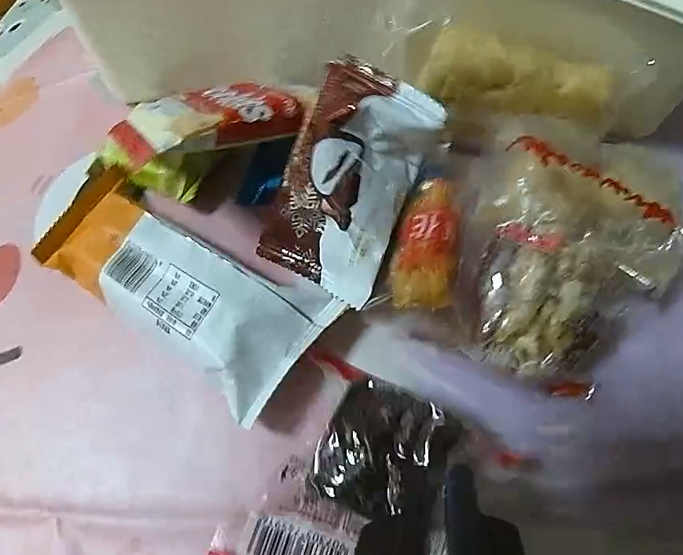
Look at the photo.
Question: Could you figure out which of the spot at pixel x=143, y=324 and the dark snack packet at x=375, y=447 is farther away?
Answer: spot at pixel x=143, y=324

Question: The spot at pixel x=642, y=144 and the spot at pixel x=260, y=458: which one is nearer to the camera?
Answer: spot at pixel x=260, y=458

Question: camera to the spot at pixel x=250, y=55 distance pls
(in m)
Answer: 0.213

